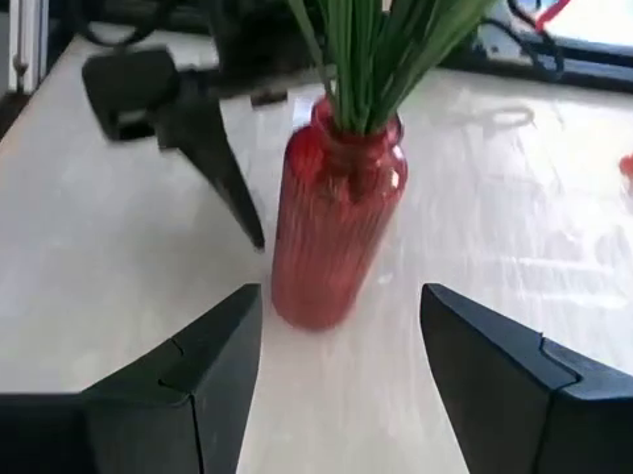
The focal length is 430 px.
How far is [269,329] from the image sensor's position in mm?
244

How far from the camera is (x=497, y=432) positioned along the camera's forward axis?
0.247ft

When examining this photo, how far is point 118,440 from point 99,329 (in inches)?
8.69

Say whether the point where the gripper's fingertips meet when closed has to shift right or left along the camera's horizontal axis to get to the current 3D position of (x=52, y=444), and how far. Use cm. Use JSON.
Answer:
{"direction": "left", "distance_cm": 3.0}

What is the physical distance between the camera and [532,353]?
0.070 m

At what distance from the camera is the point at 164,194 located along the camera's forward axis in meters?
0.292

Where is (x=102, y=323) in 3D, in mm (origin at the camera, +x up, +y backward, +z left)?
(-48, -233, 118)

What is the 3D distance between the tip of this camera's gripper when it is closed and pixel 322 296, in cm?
11.3

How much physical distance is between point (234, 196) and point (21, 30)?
0.266 metres

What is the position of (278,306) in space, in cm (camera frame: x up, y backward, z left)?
(-4.0, -24.6, 2.2)

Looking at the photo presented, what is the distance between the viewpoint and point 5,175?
0.282m

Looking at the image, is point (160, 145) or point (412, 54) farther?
point (160, 145)

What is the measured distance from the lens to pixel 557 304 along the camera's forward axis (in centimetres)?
28.2

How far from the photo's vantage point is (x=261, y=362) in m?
0.233

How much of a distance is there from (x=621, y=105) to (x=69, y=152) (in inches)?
20.23

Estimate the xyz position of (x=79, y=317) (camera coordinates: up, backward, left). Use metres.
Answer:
(-0.045, -0.233, 0.131)

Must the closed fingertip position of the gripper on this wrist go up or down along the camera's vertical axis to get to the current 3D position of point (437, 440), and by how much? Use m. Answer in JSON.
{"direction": "down", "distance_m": 0.088}

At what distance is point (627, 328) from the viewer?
0.278 m

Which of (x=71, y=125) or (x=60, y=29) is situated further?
(x=60, y=29)

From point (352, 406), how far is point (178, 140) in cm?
16.4

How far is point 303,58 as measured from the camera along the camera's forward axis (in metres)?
0.211

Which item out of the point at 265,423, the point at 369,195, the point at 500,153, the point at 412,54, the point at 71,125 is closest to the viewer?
the point at 412,54

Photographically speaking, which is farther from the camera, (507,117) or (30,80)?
(507,117)

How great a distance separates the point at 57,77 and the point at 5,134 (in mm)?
75

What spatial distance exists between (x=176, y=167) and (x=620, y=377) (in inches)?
11.54

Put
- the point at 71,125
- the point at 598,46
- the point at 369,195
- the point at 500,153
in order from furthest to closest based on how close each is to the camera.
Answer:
1. the point at 598,46
2. the point at 500,153
3. the point at 71,125
4. the point at 369,195

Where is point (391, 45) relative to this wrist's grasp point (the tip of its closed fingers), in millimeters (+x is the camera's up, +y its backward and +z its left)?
(75, -18, -13)
